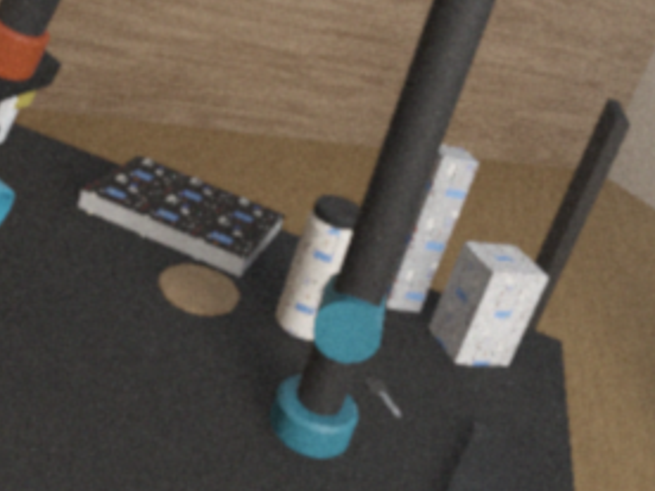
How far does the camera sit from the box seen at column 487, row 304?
The distance between the lens and the box seen at column 487, row 304 is 90.2cm.
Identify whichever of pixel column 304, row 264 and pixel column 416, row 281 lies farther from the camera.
Between pixel column 304, row 264 and pixel column 416, row 281, the more distant from the lens is pixel column 416, row 281.
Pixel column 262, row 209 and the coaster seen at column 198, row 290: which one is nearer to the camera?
Of the coaster seen at column 198, row 290 and pixel column 262, row 209, the one nearer the lens is the coaster seen at column 198, row 290.
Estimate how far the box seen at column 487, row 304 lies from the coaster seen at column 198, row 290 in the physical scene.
The 3D distance between the coaster seen at column 198, row 290 and the box seen at column 487, row 304 comes to 31.7cm.
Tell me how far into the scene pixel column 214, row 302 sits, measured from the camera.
The camera sees pixel column 214, row 302 at a depth of 87.9cm.
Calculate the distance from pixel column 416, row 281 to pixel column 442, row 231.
The vector from pixel column 416, row 281 to pixel column 442, row 231 has a length of 7.1cm.
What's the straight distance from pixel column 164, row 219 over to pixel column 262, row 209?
A string stretched from pixel column 164, row 219 to pixel column 262, row 209 would measure 15.3cm.
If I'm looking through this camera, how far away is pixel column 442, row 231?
Along the camera's viewing axis, pixel column 442, row 231 is 95.5cm out.
